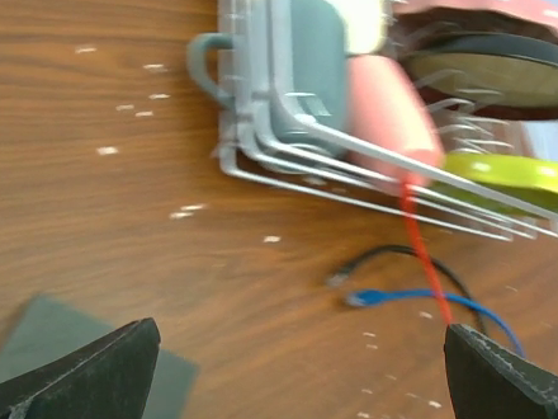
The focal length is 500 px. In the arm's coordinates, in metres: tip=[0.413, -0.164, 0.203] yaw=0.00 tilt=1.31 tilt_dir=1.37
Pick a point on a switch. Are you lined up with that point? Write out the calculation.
Switch: pixel (52, 330)
Where the gripper would land if it went straight down: (116, 394)
Offset right in the picture ≈ -0.044 m
Offset up in the picture ≈ 0.027 m
Picture right, in the arm's axes = (cos(yaw), sin(yaw)) = (cos(0.00), sin(0.00)) = (1.000, 0.000)
Picture up, in the arm's axes = (-sin(yaw), cos(yaw)) = (0.000, 1.000)
Move = offset right × picture right + offset up × picture up = -0.044 × (1.000, 0.000) + 0.027 × (0.000, 1.000) = (-0.044, 0.027) m
New position = tip + move = (0.413, -0.164) + (-0.044, 0.027) = (0.369, -0.137) m
Distance to move = √((-0.044)² + 0.027²) = 0.052 m
Lined up (within 0.02 m)? 0.052 ≥ 0.02, so no
